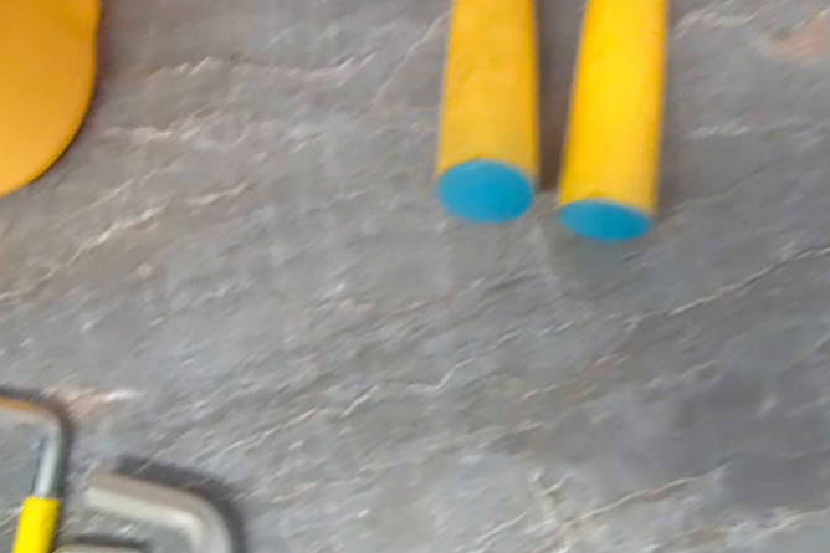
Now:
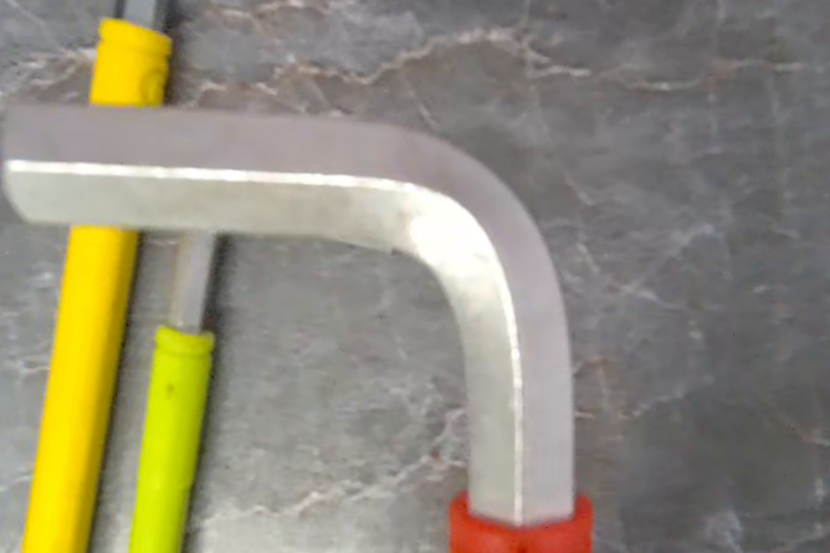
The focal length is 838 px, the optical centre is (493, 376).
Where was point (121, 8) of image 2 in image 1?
[35, 486]
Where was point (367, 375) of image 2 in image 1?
out of view
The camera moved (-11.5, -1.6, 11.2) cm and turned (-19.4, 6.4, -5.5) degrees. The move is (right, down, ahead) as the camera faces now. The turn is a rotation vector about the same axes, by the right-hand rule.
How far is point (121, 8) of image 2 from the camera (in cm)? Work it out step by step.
Same point in image 1: (35, 486)
Lens distortion: small, but non-square pixels can throw off triangulation
Depth by eye ~ 12.3 cm
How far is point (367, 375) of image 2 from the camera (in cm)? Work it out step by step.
Same point in image 1: out of view, so can't triangulate
Depth by eye ~ 13.1 cm
